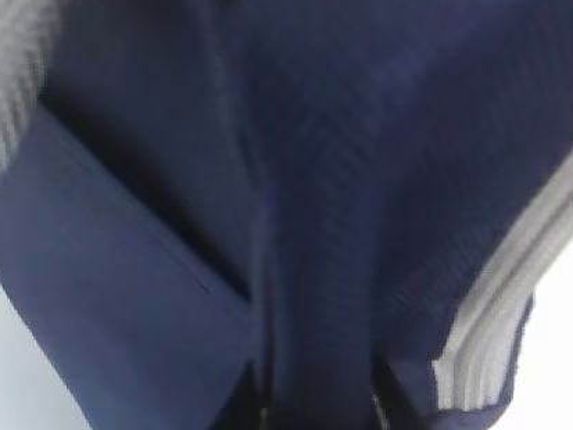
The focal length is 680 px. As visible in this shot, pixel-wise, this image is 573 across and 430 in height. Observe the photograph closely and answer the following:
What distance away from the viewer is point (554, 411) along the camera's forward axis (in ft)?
1.048

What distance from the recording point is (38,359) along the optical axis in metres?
0.264

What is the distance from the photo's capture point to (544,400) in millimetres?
320

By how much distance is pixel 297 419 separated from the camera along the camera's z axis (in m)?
0.104

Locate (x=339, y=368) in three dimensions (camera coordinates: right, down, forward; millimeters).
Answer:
(8, 23, 103)

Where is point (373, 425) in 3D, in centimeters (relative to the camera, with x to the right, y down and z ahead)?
(1.2, 2.9, 9.3)

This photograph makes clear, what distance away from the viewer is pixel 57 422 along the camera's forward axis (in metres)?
0.257

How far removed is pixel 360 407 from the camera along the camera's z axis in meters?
0.097

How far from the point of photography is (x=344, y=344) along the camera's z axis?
0.102m

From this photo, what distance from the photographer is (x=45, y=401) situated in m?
0.259

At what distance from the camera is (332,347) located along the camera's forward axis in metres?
0.102
